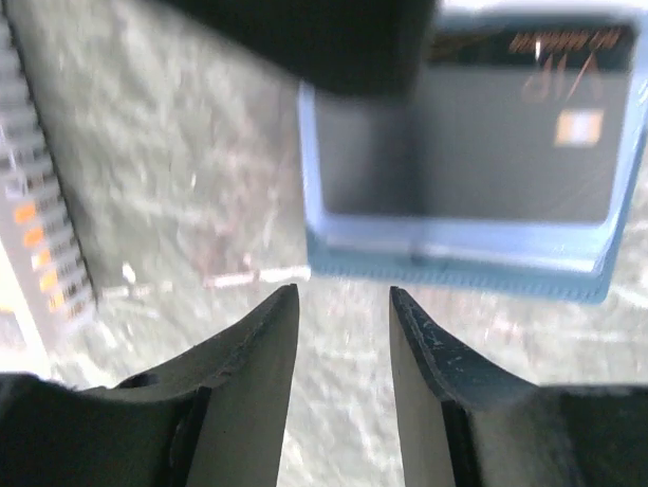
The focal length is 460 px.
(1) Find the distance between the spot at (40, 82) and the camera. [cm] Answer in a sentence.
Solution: As far as I can tell, the spot at (40, 82) is 18.3 centimeters from the camera.
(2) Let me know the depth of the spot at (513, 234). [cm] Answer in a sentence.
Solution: The camera is separated from the spot at (513, 234) by 13.7 centimeters.
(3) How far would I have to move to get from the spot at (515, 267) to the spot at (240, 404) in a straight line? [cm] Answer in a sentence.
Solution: As the crow flies, the spot at (515, 267) to the spot at (240, 404) is 10.4 centimeters.
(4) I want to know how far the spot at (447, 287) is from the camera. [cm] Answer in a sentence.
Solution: The spot at (447, 287) sits 16.3 centimeters from the camera.
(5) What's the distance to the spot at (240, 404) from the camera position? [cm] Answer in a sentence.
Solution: The distance between the lens and the spot at (240, 404) is 8.0 centimeters.
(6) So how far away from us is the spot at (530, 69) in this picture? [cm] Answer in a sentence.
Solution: The range from the camera to the spot at (530, 69) is 11.5 centimeters.
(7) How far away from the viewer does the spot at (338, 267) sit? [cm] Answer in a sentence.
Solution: The range from the camera to the spot at (338, 267) is 16.4 centimeters.
